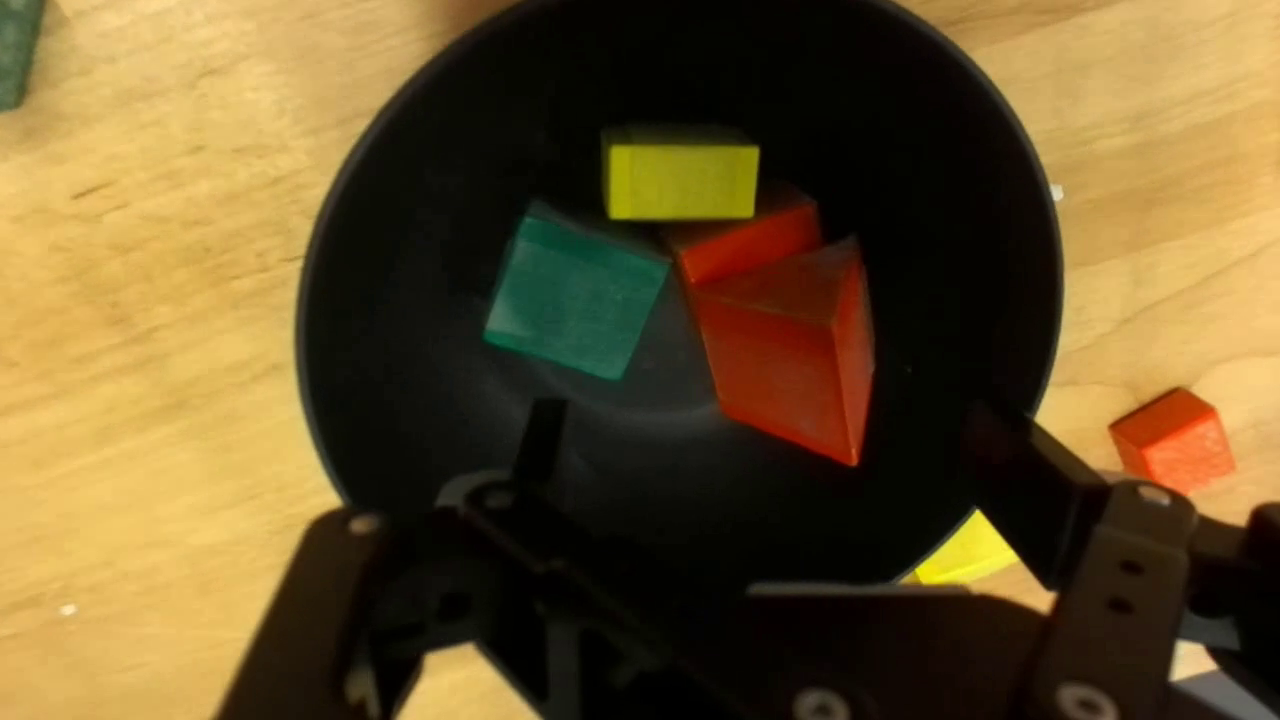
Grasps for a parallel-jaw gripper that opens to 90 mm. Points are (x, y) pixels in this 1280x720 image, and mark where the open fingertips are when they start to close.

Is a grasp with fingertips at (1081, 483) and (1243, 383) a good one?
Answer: Yes

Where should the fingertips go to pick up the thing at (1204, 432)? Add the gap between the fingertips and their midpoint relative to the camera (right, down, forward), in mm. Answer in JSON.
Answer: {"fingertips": [[1094, 473], [1230, 403]], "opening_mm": 51, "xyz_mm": [188, 27, 266]}

